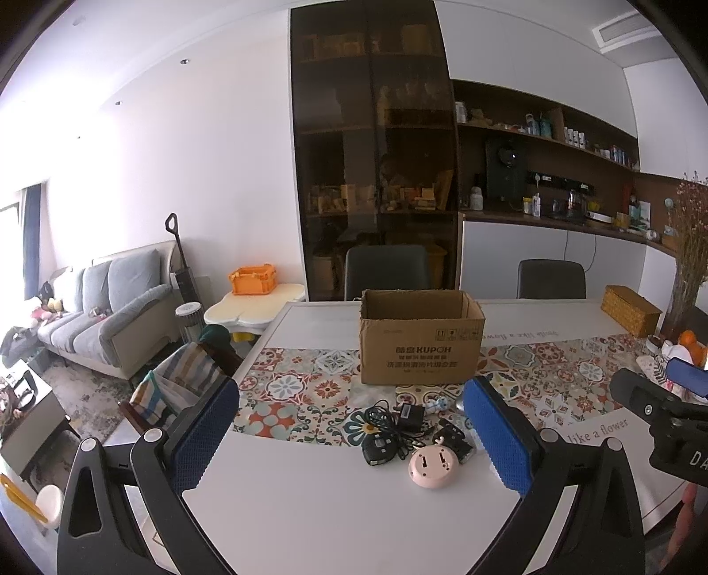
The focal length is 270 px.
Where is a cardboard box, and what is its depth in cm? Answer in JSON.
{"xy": [416, 338], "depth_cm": 47.9}
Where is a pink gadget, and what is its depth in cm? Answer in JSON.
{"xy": [433, 465], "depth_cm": 31.5}
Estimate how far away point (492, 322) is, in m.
0.737
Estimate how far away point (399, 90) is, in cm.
108.9
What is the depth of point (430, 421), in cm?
43.5
